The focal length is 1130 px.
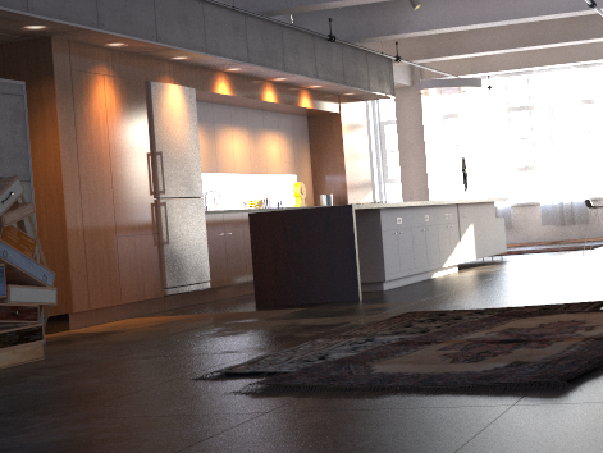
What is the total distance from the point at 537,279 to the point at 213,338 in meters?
4.62

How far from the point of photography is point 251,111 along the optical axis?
15.7m

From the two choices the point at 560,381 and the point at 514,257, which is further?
the point at 514,257

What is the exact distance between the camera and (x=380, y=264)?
12.4 metres

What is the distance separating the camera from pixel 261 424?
15.5 feet

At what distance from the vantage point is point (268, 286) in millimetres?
11714

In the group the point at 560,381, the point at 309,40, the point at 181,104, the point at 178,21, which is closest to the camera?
the point at 560,381

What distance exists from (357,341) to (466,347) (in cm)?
113

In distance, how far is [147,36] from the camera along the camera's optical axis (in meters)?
11.4

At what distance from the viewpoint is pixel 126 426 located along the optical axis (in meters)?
5.01

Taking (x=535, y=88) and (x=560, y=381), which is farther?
(x=535, y=88)

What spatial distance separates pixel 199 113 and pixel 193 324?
477 cm

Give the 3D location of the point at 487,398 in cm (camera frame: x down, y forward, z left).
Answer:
(73, 477, -79)

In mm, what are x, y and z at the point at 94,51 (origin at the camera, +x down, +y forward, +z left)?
(-1710, 11443, 2003)

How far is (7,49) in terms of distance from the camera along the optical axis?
36.2 feet

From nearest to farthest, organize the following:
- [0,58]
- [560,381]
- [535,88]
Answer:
[560,381]
[0,58]
[535,88]

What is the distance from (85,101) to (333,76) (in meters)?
5.25

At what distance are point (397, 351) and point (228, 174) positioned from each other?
9197mm

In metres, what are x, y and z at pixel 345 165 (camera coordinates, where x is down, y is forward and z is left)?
(-0.92, 17.24, -0.66)

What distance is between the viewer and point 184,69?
13044 millimetres

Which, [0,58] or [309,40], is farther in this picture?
[309,40]

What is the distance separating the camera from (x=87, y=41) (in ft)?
36.8

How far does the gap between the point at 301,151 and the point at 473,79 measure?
2791 mm
